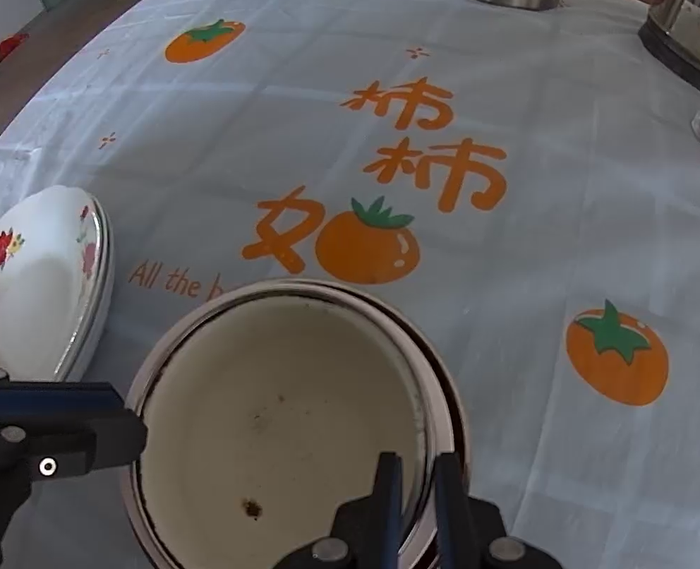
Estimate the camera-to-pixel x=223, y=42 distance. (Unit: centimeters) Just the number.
38.7
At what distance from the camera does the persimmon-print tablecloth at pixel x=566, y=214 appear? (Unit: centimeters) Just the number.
23.7
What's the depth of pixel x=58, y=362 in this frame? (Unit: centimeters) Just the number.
18.3
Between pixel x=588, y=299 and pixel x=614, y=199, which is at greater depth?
pixel x=614, y=199
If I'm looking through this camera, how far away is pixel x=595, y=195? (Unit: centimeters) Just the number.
24.2
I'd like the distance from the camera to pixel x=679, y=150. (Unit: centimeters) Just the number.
26.3
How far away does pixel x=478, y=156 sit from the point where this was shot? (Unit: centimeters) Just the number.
26.4
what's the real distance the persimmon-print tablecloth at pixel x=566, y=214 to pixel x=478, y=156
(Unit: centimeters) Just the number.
6.8
